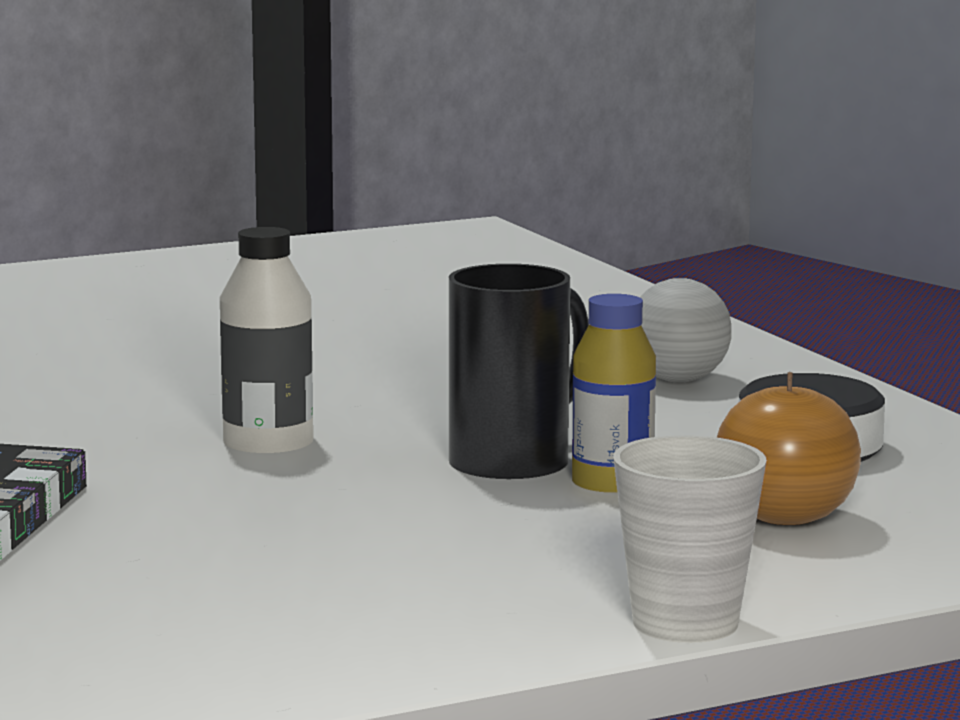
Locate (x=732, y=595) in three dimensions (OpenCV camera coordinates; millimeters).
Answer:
(119, 111, 1181)

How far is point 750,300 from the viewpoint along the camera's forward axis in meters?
5.154

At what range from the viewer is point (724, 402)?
5.164 feet

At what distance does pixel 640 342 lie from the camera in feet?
4.554

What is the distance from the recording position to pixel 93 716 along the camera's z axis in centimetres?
109.6

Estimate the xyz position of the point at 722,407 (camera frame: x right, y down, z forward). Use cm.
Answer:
(15.1, 3.0, 156.3)

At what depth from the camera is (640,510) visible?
45.92 inches

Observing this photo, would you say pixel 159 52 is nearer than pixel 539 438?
No

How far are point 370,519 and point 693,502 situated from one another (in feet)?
0.837

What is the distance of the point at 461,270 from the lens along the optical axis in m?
1.442

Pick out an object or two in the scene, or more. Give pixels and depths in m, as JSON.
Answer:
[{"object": "ball", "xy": [685, 328], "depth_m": 1.580}, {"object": "bottle", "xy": [266, 348], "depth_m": 1.453}]

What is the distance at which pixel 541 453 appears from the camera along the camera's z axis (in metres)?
1.423

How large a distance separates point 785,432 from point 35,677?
16.25 inches

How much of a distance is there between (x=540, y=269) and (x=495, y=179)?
3.663 meters

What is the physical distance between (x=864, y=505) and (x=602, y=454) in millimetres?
146

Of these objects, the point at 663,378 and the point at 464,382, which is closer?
the point at 464,382

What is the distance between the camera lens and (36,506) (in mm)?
1334
